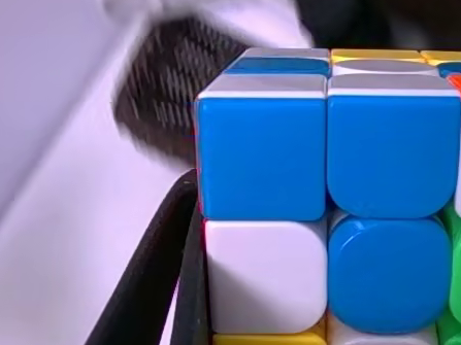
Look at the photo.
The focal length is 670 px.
**Does the cube measure wider than 5 centimetres across?**
nope

**What's the depth of the cube in this frame? Round it. Write numbers in words.**
eleven centimetres

